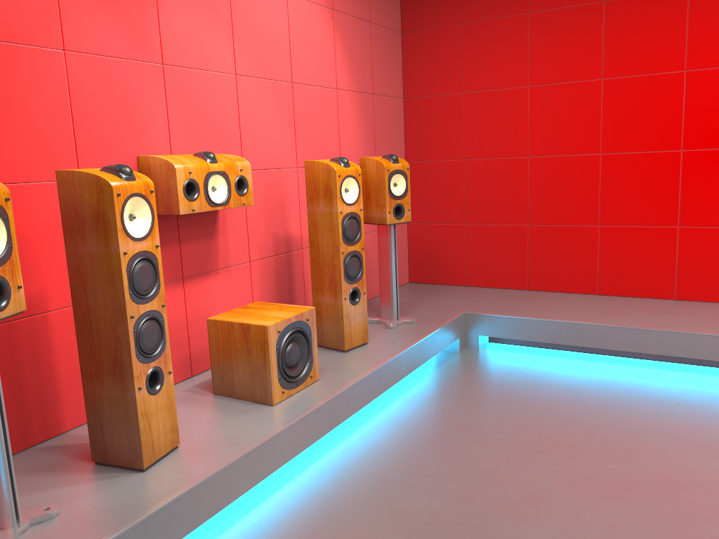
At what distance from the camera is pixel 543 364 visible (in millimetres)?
3808

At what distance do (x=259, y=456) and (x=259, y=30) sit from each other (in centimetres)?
229

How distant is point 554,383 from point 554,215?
151cm

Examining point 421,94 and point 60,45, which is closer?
point 60,45

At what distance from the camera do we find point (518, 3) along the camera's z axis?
4.41 meters

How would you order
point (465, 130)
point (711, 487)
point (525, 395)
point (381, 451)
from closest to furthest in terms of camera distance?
point (711, 487) < point (381, 451) < point (525, 395) < point (465, 130)

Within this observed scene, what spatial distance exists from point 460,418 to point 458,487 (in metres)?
0.66

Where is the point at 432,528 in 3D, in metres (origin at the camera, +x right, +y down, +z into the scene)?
(0.25, 0.91, 2.18)

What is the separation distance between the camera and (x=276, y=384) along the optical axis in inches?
106

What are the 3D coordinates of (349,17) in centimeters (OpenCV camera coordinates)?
(-7, -170, 421)

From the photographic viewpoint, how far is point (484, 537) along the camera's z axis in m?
2.11

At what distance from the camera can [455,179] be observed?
16.0ft

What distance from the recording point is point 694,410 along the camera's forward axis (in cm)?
306

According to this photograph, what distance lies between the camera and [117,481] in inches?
82.4

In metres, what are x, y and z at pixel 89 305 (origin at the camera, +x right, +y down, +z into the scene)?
(-0.91, 0.12, 2.10)

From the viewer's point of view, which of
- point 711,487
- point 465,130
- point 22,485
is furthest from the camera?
point 465,130

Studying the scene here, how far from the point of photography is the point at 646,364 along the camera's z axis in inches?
147

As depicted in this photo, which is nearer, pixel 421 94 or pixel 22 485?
pixel 22 485

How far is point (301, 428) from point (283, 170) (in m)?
1.67

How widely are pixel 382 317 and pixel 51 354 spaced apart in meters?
2.06

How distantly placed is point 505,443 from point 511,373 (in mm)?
935

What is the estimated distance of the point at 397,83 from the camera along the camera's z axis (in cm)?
486
